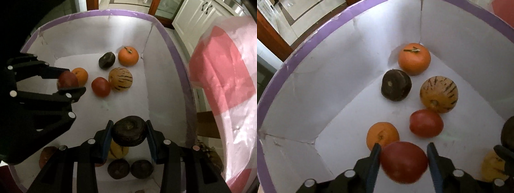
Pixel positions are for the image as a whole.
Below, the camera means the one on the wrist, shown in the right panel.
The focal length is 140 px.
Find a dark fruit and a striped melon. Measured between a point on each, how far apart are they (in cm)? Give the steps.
Dark fruit: pixel (396, 88), depth ≈ 16.9 cm
Striped melon: pixel (438, 95), depth ≈ 15.1 cm
Difference across the image ≈ 4.8 cm
Depth difference = 16.9 − 15.1 = 1.8 cm
Total distance = √(difference across the image² + depth difference²) = √(4.8² + 1.8²) = 5.1 cm
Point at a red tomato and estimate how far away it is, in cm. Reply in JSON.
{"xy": [403, 163], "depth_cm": 9.2}
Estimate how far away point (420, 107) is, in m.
0.185
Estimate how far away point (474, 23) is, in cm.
11.1
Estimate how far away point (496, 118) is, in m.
0.178
